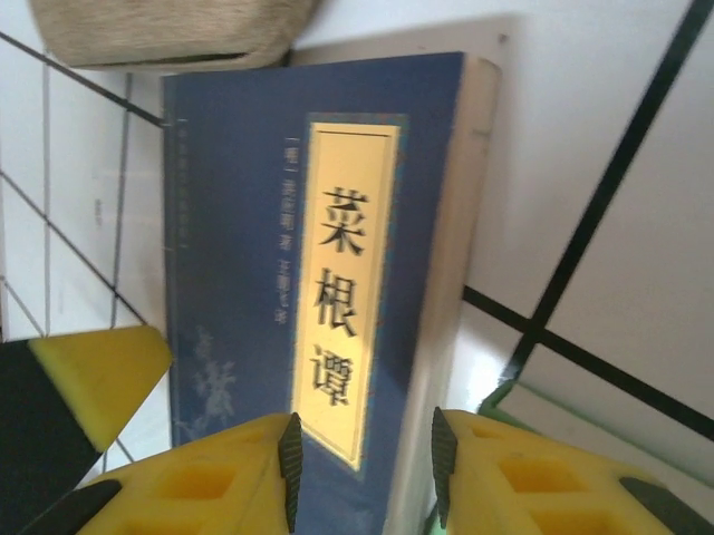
Q1. Say which is nearer to the lens: the spot at (522, 78) or the spot at (41, 441).
A1. spot at (522, 78)

Q2. i need the depth for the spot at (271, 295)
Measure in metres. Leave out the unit.
A2. 0.139

Q3. Which is the closer of the two, the spot at (431, 255) or the spot at (85, 303)?
A3. spot at (431, 255)

Q4. Please report the distance between the lens and the spot at (690, 473). Measure in metres. Leave out the unit.
A4. 0.086

Q5. Quick one: depth of the spot at (692, 109) (metres)? Leave out the unit.
A5. 0.078

